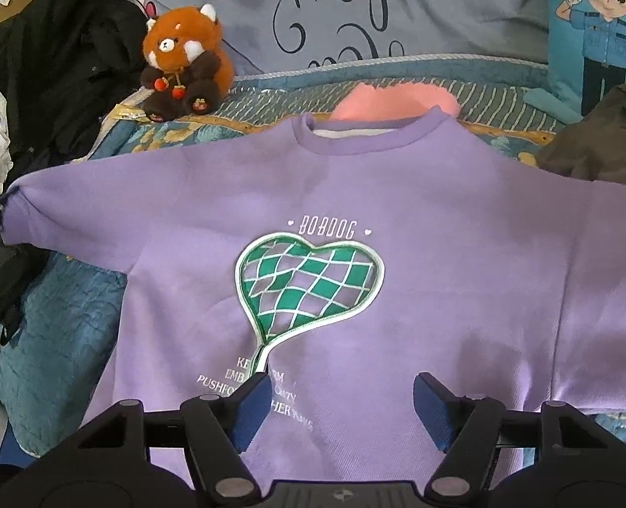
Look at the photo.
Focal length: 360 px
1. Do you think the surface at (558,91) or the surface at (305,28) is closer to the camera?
The surface at (558,91) is closer to the camera.
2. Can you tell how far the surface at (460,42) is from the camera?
47.8 cm, roughly.
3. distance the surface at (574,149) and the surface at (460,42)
30.3 cm
